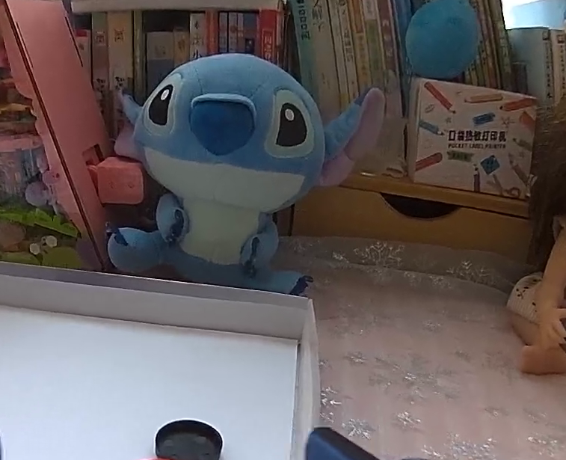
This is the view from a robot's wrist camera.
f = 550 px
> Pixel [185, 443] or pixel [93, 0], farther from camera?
pixel [93, 0]
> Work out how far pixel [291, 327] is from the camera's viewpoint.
~37.6 centimeters
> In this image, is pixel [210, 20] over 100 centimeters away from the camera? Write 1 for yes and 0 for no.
0
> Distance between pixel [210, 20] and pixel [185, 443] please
~40.0 centimeters
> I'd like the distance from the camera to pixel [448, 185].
~51.5 centimeters
